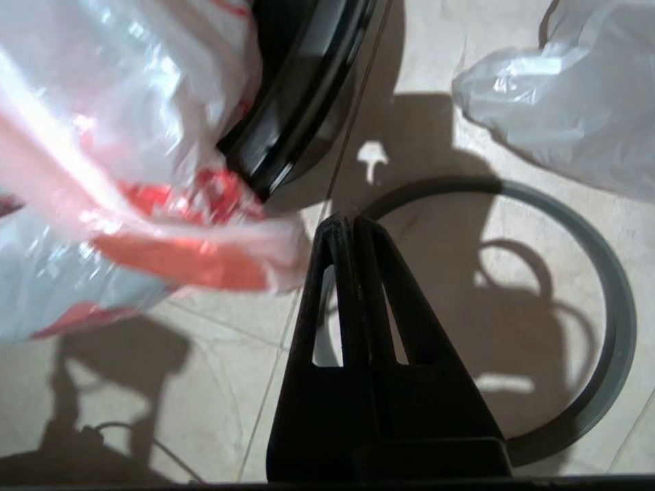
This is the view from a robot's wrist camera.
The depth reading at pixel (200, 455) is 458 millimetres.
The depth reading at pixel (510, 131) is 308 millimetres.
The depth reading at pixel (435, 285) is 380 millimetres.
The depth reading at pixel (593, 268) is 357 millimetres.
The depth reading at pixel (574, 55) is 285 millimetres.
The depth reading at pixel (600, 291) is 358 millimetres.
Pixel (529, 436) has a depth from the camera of 386 millimetres.
